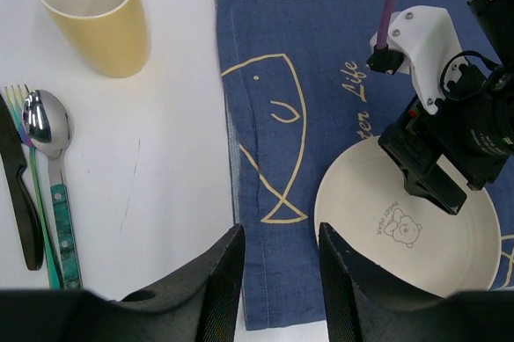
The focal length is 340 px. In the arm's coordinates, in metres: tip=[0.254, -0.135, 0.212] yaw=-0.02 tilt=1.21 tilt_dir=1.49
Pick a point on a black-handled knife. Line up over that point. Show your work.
Black-handled knife: pixel (25, 208)
Spot straight below the gripper: (251, 271)
Error right in the image ≈ -0.209 m
Error up in the image ≈ 0.054 m
Image right, in the arm's axes = (cos(yaw), sin(yaw)) = (cos(-0.02), sin(-0.02)) = (1.000, -0.020)
Image up, in the arm's axes = (-sin(yaw), cos(yaw)) = (0.020, 1.000)
Move = error right × image right + error up × image up = -0.209 × (1.000, -0.020) + 0.054 × (0.020, 1.000) = (-0.208, 0.058) m
Target = tip + move = (0.254, -0.135) + (-0.208, 0.058) = (0.046, -0.077) m
Distance to move = √((-0.208)² + 0.058²) = 0.216 m
Lined up before moving (within 0.02 m)? 0.216 ≥ 0.02, so no
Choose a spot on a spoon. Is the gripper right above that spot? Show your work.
Spoon: pixel (48, 144)
Spot straight below the gripper: (251, 271)
Error right in the image ≈ -0.198 m
Error up in the image ≈ 0.116 m
Image right, in the arm's axes = (cos(yaw), sin(yaw)) = (cos(-0.02), sin(-0.02)) = (1.000, -0.020)
Image up, in the arm's axes = (-sin(yaw), cos(yaw)) = (0.020, 1.000)
Move = error right × image right + error up × image up = -0.198 × (1.000, -0.020) + 0.116 × (0.020, 1.000) = (-0.196, 0.120) m
Target = tip + move = (0.254, -0.135) + (-0.196, 0.120) = (0.058, -0.015) m
Distance to move = √((-0.196)² + 0.120²) = 0.230 m
Lined up (within 0.02 m)? 0.230 ≥ 0.02, so no
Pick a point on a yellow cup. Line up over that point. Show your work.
Yellow cup: pixel (92, 21)
Spot straight below the gripper: (251, 271)
Error right in the image ≈ -0.143 m
Error up in the image ≈ 0.194 m
Image right, in the arm's axes = (cos(yaw), sin(yaw)) = (cos(-0.02), sin(-0.02)) = (1.000, -0.020)
Image up, in the arm's axes = (-sin(yaw), cos(yaw)) = (0.020, 1.000)
Move = error right × image right + error up × image up = -0.143 × (1.000, -0.020) + 0.194 × (0.020, 1.000) = (-0.139, 0.197) m
Target = tip + move = (0.254, -0.135) + (-0.139, 0.197) = (0.115, 0.062) m
Distance to move = √((-0.139)² + 0.197²) = 0.241 m
Lined up before moving (within 0.02 m)? 0.241 ≥ 0.02, so no
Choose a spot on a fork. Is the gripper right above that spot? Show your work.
Fork: pixel (19, 104)
Spot straight below the gripper: (251, 271)
Error right in the image ≈ -0.239 m
Error up in the image ≈ 0.164 m
Image right, in the arm's axes = (cos(yaw), sin(yaw)) = (cos(-0.02), sin(-0.02)) = (1.000, -0.020)
Image up, in the arm's axes = (-sin(yaw), cos(yaw)) = (0.020, 1.000)
Move = error right × image right + error up × image up = -0.239 × (1.000, -0.020) + 0.164 × (0.020, 1.000) = (-0.236, 0.169) m
Target = tip + move = (0.254, -0.135) + (-0.236, 0.169) = (0.018, 0.034) m
Distance to move = √((-0.236)² + 0.169²) = 0.290 m
Lined up (within 0.02 m)? 0.290 ≥ 0.02, so no
